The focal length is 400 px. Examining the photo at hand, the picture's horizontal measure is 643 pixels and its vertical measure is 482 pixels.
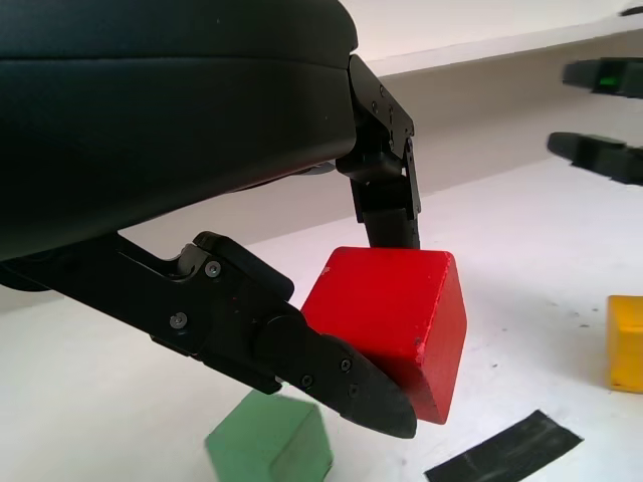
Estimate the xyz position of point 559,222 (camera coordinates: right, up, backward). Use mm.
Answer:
(250, 16, -409)

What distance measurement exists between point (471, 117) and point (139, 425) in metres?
0.665

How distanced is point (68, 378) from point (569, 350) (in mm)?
418

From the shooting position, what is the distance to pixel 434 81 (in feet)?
2.172

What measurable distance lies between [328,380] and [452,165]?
55.1cm

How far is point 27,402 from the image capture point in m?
0.345

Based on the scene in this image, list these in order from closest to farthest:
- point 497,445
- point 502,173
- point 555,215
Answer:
point 497,445 < point 555,215 < point 502,173

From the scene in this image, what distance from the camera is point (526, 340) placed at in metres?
0.280

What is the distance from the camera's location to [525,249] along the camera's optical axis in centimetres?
37.7

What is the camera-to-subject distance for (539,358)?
265 mm

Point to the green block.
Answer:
(270,440)

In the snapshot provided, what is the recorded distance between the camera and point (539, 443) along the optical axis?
0.215 metres

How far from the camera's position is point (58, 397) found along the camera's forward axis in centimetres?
34.1

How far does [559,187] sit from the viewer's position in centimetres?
48.2

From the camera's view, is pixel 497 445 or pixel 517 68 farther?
pixel 517 68

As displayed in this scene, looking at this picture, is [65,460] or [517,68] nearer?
[65,460]

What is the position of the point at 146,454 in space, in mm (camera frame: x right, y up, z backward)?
(-121, -151, -271)

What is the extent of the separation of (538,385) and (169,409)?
0.264 meters
